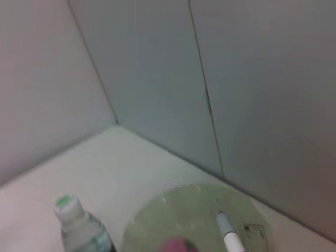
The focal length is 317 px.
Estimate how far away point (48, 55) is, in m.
0.765
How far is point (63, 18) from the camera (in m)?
0.755
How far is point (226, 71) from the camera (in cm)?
46.6
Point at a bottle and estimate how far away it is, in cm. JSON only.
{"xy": [79, 227], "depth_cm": 40.7}
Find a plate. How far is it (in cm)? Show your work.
Position in the image: (202, 210)
Opposite edges: (134, 218), (264, 218)
Size in the image = 264 - 134 = 130 px
Physical size: about 20.1 cm
Depth = focal length * physical size / size in the image = 317 * 20.1 / 130 = 49.0 cm
